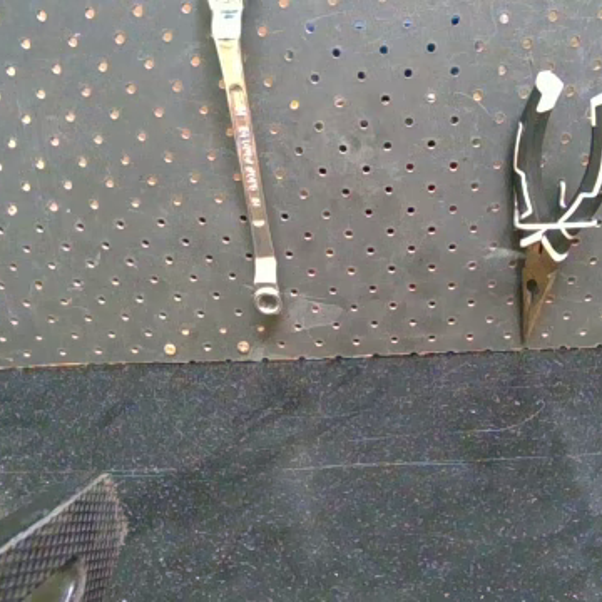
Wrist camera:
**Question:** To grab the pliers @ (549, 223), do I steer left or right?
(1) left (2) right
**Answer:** (2)

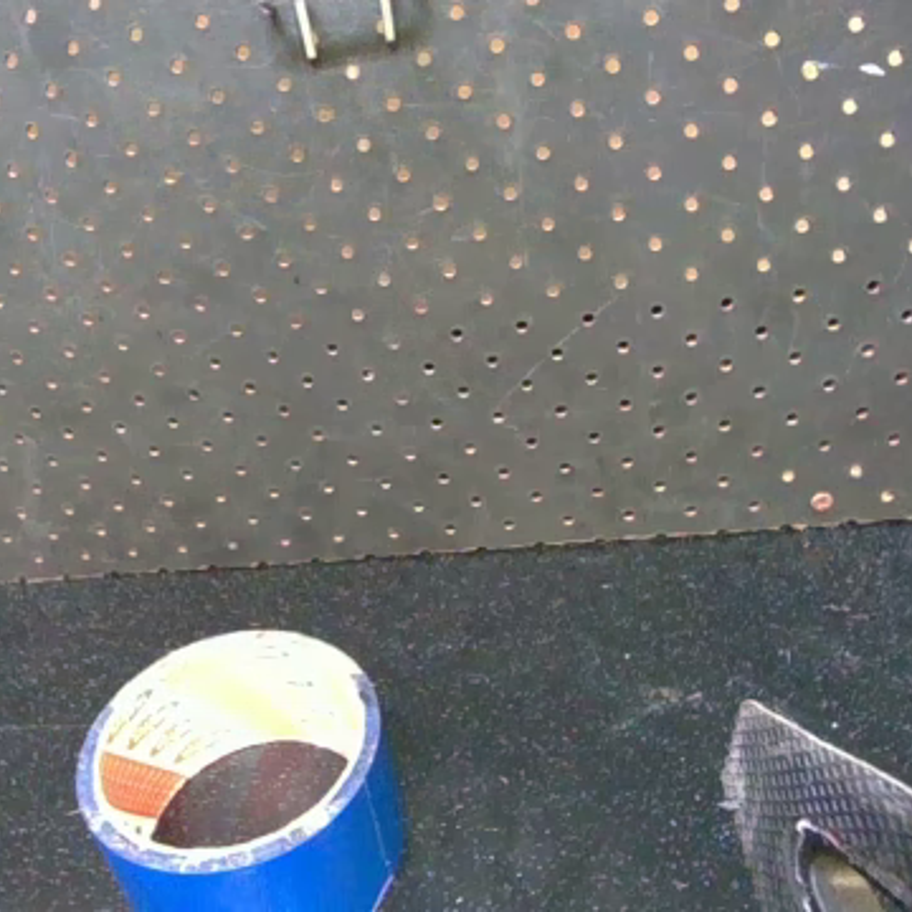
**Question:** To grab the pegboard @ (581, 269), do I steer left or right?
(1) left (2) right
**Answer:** (2)

